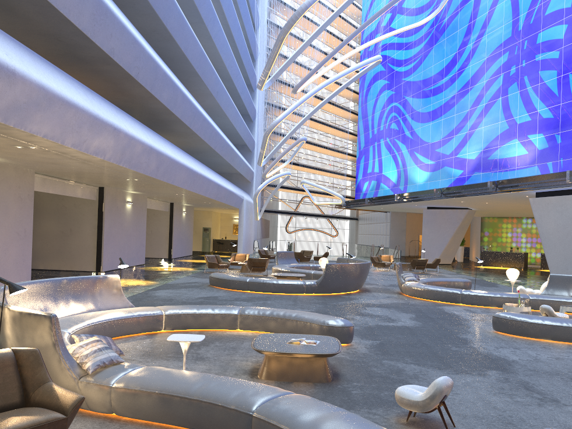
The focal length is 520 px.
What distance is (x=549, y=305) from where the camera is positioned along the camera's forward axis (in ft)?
44.6

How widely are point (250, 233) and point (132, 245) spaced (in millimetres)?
17814

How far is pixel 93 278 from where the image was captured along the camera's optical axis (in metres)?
8.96

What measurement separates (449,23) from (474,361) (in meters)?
29.5

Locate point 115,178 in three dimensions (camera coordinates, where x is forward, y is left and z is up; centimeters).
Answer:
(1724, 568, 119)

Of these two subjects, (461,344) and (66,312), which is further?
(461,344)

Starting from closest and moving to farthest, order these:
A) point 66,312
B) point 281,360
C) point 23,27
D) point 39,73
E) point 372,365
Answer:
point 281,360 < point 372,365 < point 66,312 < point 39,73 < point 23,27

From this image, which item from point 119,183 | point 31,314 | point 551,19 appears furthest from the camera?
point 551,19

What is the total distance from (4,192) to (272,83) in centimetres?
1438

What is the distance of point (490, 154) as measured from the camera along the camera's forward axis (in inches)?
1103

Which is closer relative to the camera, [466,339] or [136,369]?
[136,369]

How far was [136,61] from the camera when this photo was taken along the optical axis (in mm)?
14098

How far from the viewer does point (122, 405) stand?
4841mm

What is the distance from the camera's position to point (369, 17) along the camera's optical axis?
45.1 m

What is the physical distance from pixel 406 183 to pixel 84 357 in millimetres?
33806

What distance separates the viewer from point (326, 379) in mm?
6432

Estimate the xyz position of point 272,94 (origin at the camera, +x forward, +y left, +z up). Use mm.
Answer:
(50638, 1301, 11613)

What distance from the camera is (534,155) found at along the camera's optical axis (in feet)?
81.3

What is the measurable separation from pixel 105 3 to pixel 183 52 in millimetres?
8548

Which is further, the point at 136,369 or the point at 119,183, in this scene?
the point at 119,183

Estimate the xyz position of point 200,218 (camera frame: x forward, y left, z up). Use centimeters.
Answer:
(4418, 732, -33)

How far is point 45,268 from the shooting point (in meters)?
20.8

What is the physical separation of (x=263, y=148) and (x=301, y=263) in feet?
24.1
